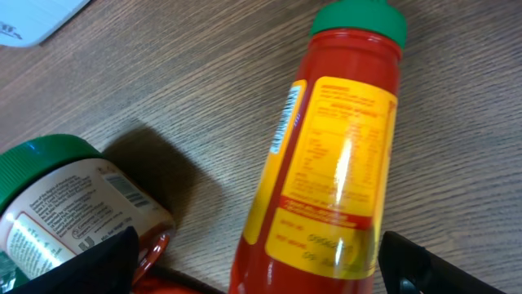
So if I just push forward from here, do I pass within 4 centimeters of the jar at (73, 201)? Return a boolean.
False
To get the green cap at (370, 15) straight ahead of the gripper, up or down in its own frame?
Up.
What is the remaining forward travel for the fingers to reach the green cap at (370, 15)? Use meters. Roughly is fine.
0.04 meters.
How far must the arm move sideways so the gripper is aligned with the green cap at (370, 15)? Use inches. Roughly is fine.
2 inches to the right.
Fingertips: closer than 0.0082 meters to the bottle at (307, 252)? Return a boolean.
False
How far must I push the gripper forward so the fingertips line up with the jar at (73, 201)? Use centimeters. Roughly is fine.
3 centimeters.
